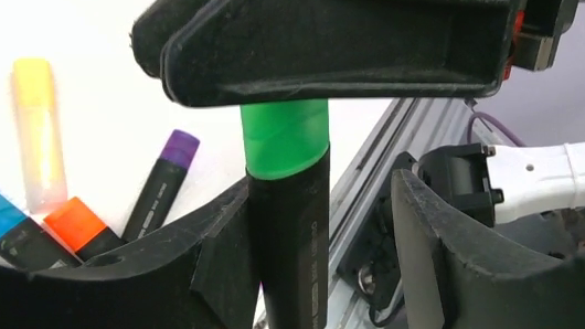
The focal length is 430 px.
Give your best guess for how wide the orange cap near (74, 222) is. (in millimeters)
Roughly 32 mm

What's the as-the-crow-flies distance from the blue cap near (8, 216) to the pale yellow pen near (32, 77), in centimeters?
Roughly 10.6 cm

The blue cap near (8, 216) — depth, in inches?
Roughly 11.2 in

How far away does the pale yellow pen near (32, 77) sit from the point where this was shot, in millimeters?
Roughly 324 mm

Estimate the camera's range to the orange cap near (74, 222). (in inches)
Roughly 12.1 in

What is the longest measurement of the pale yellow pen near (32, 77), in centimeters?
Roughly 11.8 cm

